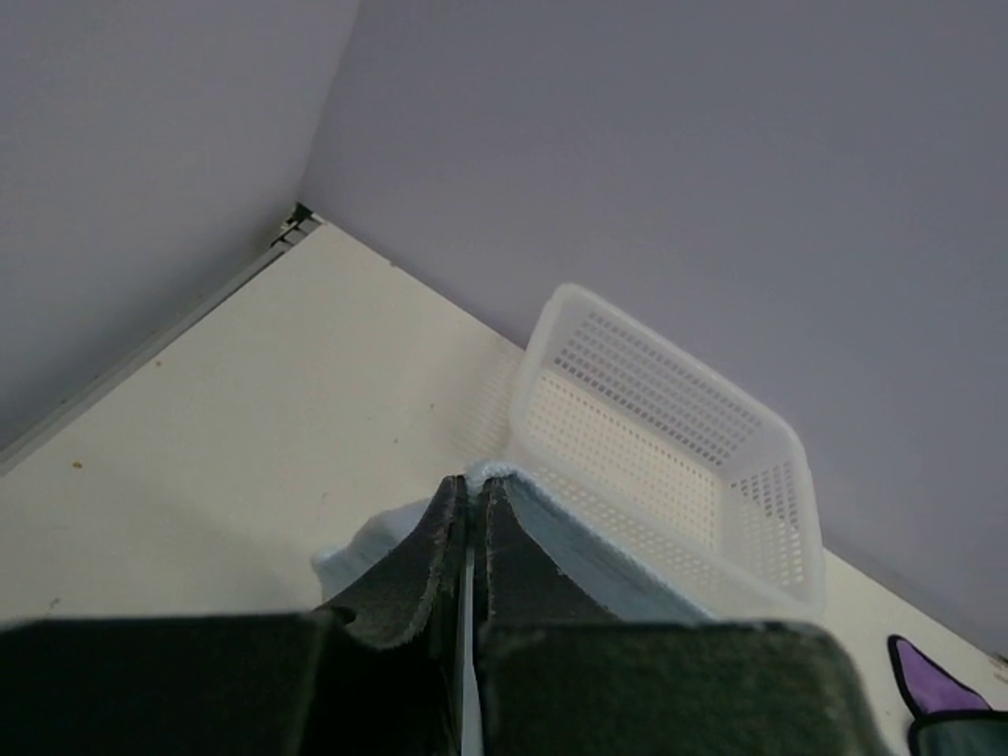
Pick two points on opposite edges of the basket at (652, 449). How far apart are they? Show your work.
Real size: about 35.2 cm
Edge pixels: (525, 356), (823, 573)
Apparent size = sqrt((823 - 525)^2 + (573 - 356)^2) = 369 px
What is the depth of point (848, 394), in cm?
68.1
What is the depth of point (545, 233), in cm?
65.7
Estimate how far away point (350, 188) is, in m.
0.68
